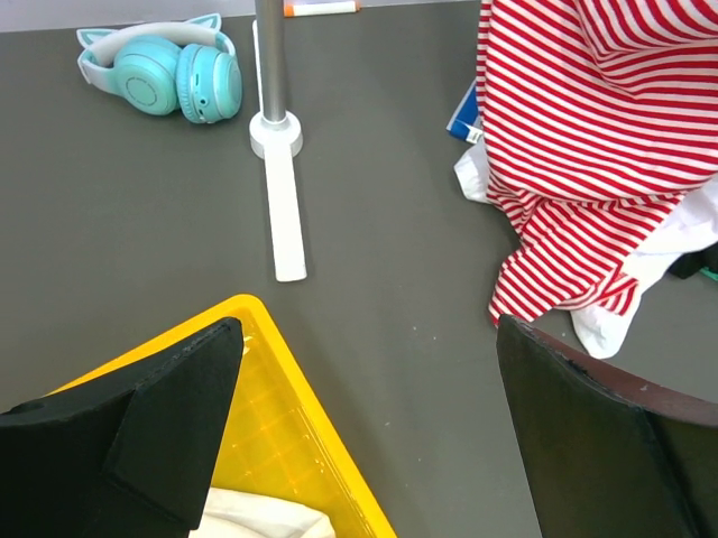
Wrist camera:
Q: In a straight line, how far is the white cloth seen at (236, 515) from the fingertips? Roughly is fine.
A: About 28 centimetres
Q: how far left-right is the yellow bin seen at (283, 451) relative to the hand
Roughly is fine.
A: Left: 7 centimetres
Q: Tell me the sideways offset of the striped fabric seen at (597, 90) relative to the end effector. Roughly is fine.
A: Right: 18 centimetres
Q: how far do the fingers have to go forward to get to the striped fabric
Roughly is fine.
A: About 25 centimetres
